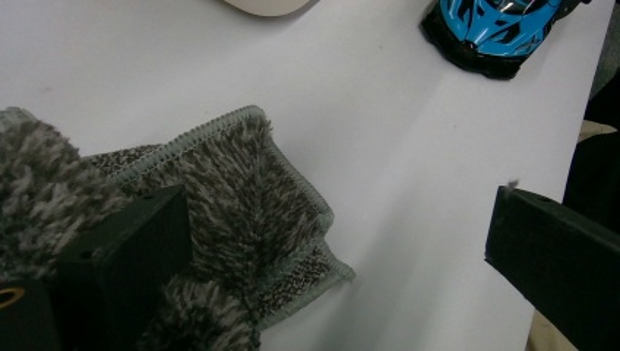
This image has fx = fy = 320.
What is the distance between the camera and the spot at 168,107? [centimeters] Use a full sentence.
Relative to the camera, the spot at 168,107 sits at a depth of 16.8cm.

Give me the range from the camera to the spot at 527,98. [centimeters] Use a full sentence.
In camera coordinates, the spot at 527,98 has a depth of 19.5cm.

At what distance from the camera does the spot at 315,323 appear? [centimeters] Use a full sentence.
The range from the camera to the spot at 315,323 is 13.3cm.

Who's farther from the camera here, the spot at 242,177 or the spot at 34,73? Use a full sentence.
For the spot at 242,177 versus the spot at 34,73, the deeper object is the spot at 34,73.

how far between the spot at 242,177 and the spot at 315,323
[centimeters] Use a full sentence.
The straight-line distance between the spot at 242,177 and the spot at 315,323 is 6.9cm.

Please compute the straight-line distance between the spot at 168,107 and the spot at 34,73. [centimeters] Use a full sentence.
The Euclidean distance from the spot at 168,107 to the spot at 34,73 measures 7.4cm.

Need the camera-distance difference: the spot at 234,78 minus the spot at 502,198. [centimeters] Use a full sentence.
Compared with the spot at 502,198, the spot at 234,78 is farther from the lens by 9.3cm.

